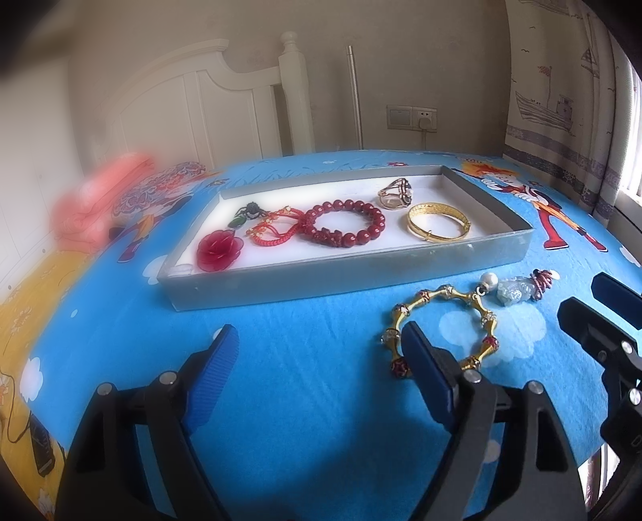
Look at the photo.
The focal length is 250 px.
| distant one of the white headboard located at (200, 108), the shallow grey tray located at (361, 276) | the white headboard |
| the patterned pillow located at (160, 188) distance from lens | 596 millimeters |
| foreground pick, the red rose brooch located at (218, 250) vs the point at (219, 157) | the red rose brooch located at (218, 250) |
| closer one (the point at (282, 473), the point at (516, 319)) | the point at (282, 473) |
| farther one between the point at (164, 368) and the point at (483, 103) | the point at (483, 103) |
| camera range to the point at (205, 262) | 190 millimeters |
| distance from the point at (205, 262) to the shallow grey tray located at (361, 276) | 126 millimeters |
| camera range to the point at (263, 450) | 86 millimeters |
